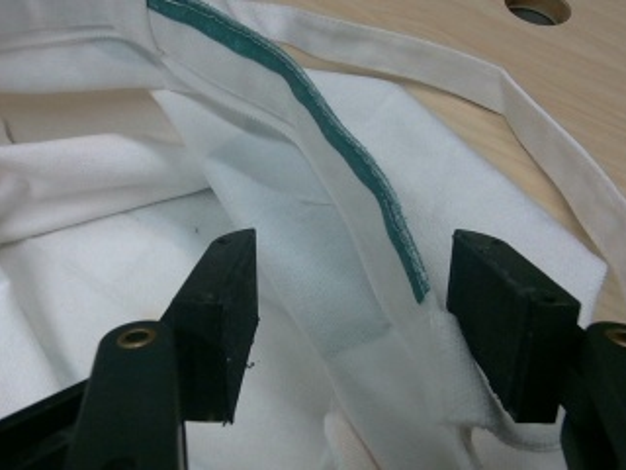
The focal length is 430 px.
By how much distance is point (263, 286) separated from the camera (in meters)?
0.20

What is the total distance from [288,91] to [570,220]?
17.4 cm

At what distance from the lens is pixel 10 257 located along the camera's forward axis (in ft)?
0.66

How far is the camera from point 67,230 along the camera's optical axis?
0.686ft

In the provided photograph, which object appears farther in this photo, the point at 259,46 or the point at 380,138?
the point at 380,138

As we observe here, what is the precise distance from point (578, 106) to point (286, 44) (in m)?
0.19

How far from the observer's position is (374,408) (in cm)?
12.6

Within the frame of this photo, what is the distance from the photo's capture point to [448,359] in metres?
0.09

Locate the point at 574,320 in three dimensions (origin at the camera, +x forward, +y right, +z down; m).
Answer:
(0.068, 0.042, 0.014)

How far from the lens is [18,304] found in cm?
17.8

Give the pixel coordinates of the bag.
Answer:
(102, 284)

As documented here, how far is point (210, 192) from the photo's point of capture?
8.69 inches

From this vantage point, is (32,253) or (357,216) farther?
(32,253)

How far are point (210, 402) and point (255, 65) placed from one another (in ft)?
0.37

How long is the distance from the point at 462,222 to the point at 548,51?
8.93 inches

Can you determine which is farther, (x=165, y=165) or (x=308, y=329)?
(x=165, y=165)

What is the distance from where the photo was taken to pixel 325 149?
13.7cm

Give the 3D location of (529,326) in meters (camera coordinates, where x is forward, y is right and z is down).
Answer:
(0.070, 0.036, 0.015)
